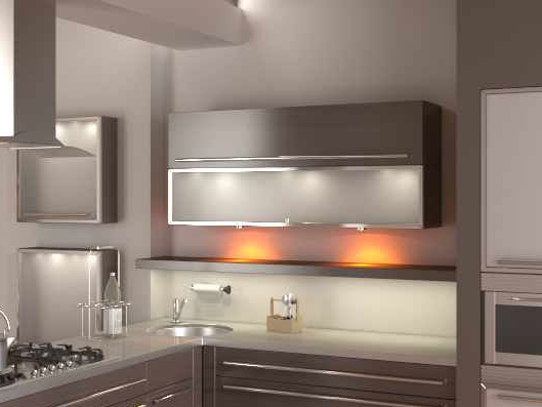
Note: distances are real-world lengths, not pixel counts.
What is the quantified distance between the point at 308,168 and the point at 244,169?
1.18 feet

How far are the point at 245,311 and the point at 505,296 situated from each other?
65.3 inches

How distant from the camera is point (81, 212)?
5097 mm

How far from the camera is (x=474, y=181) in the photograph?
3.83 m

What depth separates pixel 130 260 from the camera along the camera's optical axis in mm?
5144

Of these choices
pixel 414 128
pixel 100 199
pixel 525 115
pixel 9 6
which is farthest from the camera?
pixel 100 199

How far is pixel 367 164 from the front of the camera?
434cm

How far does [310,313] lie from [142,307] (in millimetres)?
975

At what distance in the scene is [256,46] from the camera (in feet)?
16.2

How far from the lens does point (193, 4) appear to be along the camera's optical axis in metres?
4.52

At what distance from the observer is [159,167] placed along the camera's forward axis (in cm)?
516

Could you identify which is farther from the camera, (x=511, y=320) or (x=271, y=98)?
(x=271, y=98)

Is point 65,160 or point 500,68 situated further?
point 65,160

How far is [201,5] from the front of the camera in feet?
15.1

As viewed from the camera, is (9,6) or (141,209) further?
(141,209)

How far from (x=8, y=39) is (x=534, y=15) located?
2103 millimetres

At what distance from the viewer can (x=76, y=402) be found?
139 inches

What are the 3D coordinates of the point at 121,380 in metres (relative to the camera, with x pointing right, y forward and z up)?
(-0.64, 3.86, -0.75)

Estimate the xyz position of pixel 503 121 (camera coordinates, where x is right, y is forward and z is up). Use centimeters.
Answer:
(97, 378, 34)

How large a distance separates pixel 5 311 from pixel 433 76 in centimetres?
307

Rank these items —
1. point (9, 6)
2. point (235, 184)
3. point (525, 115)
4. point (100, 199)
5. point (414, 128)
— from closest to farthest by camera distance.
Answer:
point (9, 6), point (525, 115), point (414, 128), point (235, 184), point (100, 199)

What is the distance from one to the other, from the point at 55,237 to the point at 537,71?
2984 millimetres

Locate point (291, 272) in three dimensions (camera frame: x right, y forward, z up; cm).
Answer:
(10, 454, -34)
